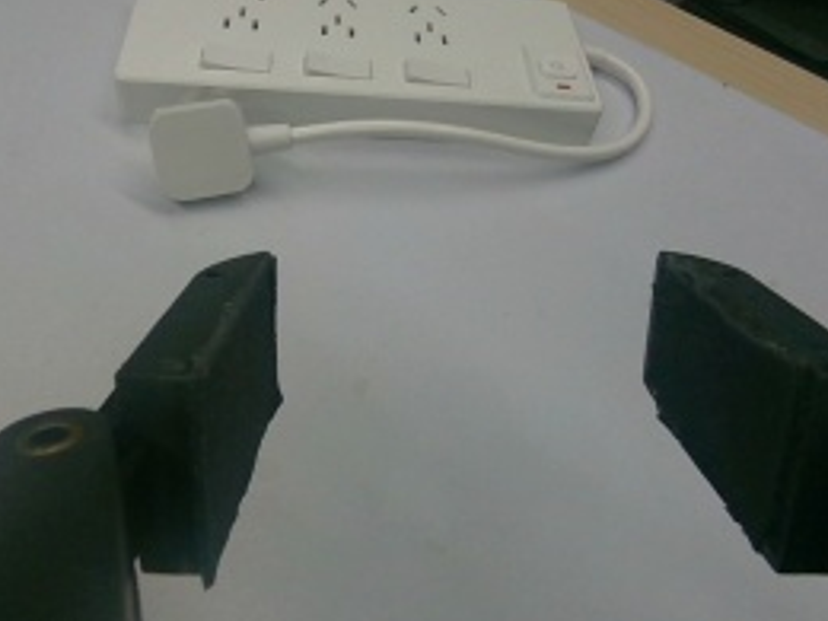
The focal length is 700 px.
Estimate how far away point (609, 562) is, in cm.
21.7
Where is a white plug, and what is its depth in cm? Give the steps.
Position in the image: (202, 151)
Opposite edges: (153, 159), (247, 143)
Span in the image = √((247 − 153)² + (159 − 143)²) = 95 px
Actual span ≈ 3.6 cm
Depth = focal length × actual span / span in the image = 700 × 3.6 / 95 = 26.5 cm
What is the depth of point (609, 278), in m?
0.287
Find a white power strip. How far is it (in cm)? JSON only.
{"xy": [355, 42], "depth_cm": 31.8}
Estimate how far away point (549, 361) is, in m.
0.258
